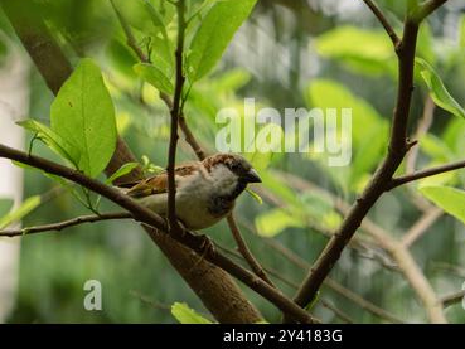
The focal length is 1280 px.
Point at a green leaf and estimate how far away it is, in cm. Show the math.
Location: (86, 117)
Opposite edges: (80, 62), (95, 175)
Apparent size = √((95 - 80)² + (175 - 62)²) = 114 px
Actual size ≈ 8.0 cm
Depth = focal length · actual size / apparent size = 1280 · 8.0 / 114 = 89.8 cm
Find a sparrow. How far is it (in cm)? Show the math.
Location: (198, 189)
Opposite edges: (130, 197), (258, 175)
Apparent size = √((258 - 130)² + (197 - 175)²) = 130 px
Actual size ≈ 11.2 cm
Depth = focal length · actual size / apparent size = 1280 · 11.2 / 130 = 110.3 cm
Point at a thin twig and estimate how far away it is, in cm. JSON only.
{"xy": [175, 98], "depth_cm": 79.2}
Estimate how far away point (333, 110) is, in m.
1.32
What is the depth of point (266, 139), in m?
1.10
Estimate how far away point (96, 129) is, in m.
0.90
